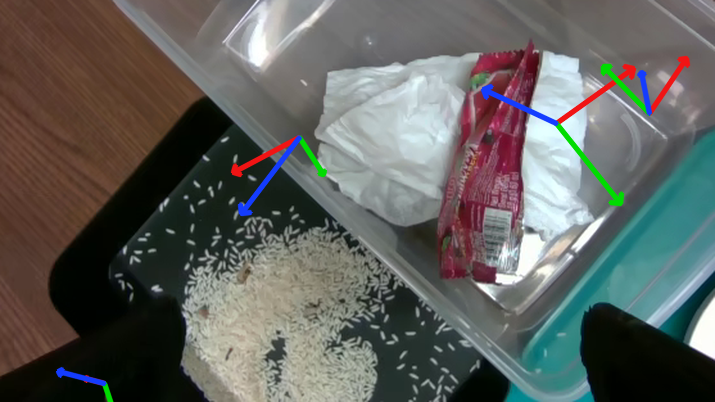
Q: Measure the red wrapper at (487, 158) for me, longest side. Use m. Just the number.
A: 0.127
